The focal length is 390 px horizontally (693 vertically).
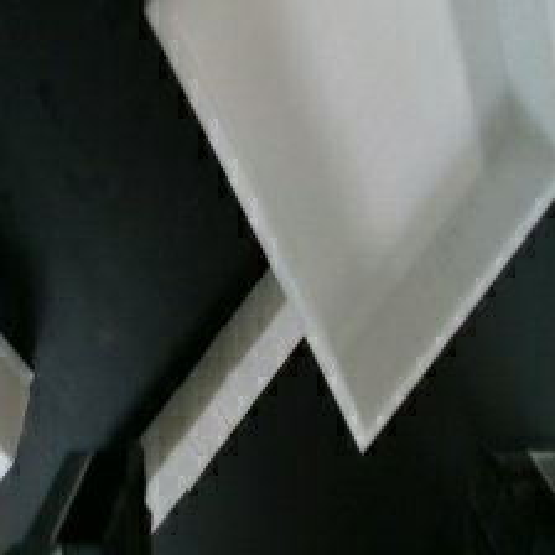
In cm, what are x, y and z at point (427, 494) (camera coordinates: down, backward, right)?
(11.8, -37.3, 13.8)

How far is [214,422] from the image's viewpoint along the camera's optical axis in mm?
242

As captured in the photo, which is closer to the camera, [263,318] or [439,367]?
[263,318]

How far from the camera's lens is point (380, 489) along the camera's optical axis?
0.35m

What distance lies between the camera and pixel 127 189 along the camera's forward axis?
21.8 cm

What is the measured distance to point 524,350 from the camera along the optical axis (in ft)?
1.17

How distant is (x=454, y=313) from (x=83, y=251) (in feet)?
0.63

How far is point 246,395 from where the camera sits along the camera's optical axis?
24.2 centimetres

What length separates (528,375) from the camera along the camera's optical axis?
1.213 feet

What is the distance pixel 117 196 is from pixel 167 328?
56 millimetres

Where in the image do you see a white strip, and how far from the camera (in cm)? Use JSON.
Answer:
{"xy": [224, 397], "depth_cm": 23.9}

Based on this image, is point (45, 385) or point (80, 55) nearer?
point (80, 55)

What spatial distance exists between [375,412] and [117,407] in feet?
0.58

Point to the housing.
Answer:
(372,174)

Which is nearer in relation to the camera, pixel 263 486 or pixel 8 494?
pixel 8 494

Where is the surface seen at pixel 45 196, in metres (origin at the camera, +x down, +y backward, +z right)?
(-0.023, -0.207, -0.124)

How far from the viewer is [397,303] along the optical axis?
163mm

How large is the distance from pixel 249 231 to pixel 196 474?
0.09 meters

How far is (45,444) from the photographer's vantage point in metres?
0.24
